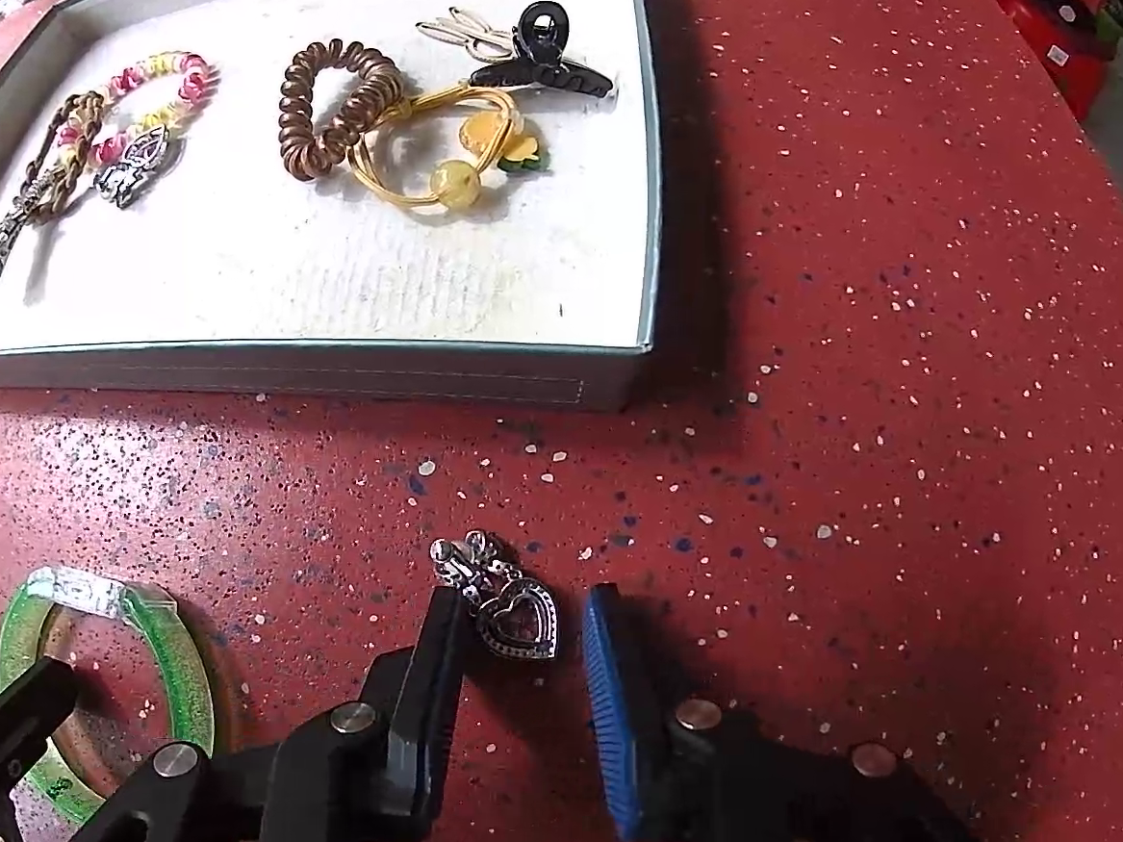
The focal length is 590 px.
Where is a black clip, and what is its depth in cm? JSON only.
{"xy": [548, 63], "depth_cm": 15.0}
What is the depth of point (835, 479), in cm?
13.6
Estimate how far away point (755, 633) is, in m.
0.127
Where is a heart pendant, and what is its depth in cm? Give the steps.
Position in the image: (517, 623)
Edge pixels: (517, 578), (517, 658)
Span in the image = 658 - 578 = 80 px
Actual span ≈ 1.8 cm
Distance from the camera = focal length × actual span / span in the image = 590 × 1.8 / 80 = 13.3 cm
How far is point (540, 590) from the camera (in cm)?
13.0
